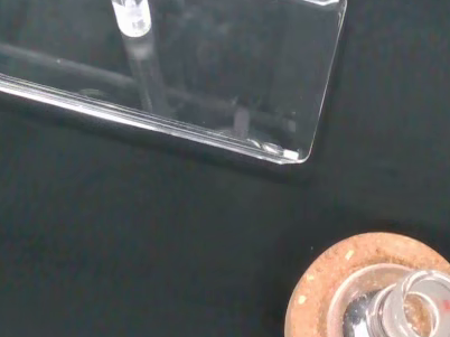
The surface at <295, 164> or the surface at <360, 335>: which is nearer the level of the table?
The surface at <295, 164>
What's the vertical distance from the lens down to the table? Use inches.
Roughly 12.2 inches
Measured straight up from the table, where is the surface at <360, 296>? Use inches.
Roughly 1.1 inches
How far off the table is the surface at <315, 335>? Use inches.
Roughly 1.0 inches
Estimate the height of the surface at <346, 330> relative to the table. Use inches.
Roughly 1.1 inches
